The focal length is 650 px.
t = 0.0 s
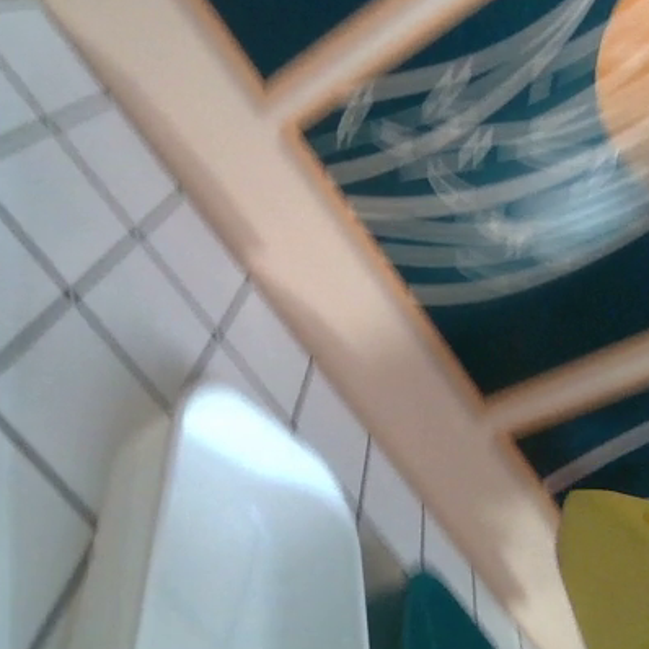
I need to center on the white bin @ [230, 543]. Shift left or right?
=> It's left for the white bin @ [230, 543].
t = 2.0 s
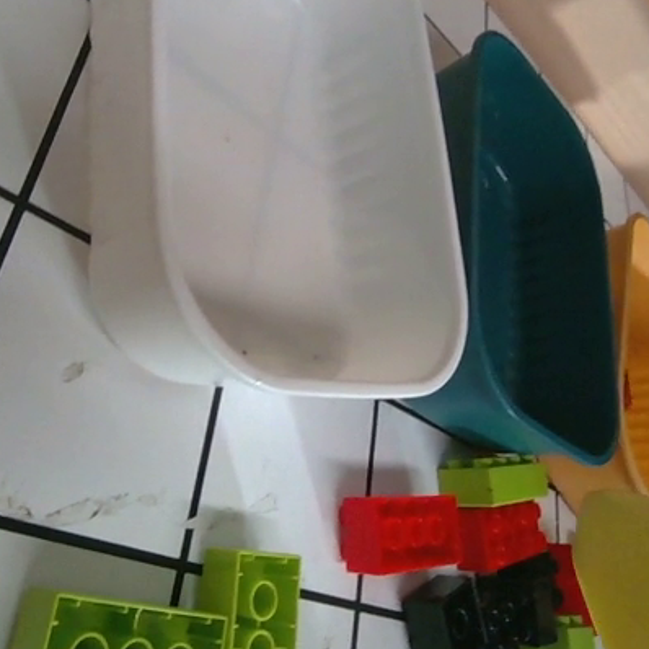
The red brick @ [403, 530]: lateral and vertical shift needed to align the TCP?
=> Jog 62 millimeters to the right and 154 millimeters down.
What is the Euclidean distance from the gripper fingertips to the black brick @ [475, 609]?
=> About 266 millimeters.
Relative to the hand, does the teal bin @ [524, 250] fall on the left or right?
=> Should be right.
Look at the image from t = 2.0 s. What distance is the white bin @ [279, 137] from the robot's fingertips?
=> It measures 252 millimeters.
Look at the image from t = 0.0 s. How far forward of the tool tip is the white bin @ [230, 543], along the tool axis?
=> About 217 millimeters.
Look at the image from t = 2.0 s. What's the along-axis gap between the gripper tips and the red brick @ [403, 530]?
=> It's 141 millimeters.
